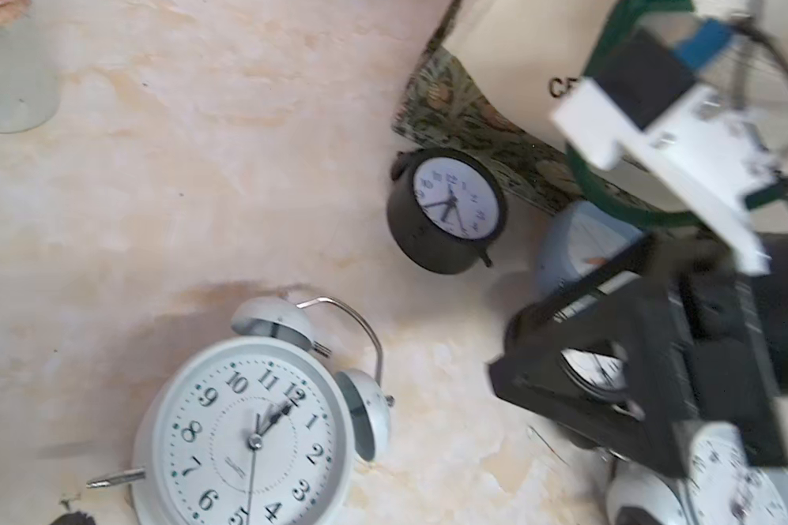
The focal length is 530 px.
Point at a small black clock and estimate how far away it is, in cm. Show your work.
Location: (446, 210)
Edge pixels: (446, 148), (446, 273)
Span in the image = 273 − 148 = 125 px
Actual span ≈ 9.4 cm
Depth = focal length × actual span ÷ span in the image = 530 × 9.4 ÷ 125 = 39.9 cm
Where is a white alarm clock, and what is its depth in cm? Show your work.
Location: (257, 427)
Edge pixels: (178, 369), (336, 515)
Span in the image = √((336 − 178)² + (515 − 369)²) = 215 px
Actual span ≈ 10.2 cm
Depth = focal length × actual span ÷ span in the image = 530 × 10.2 ÷ 215 = 25.1 cm
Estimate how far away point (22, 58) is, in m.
0.318
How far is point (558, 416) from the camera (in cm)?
22.0
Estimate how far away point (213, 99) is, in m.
0.421
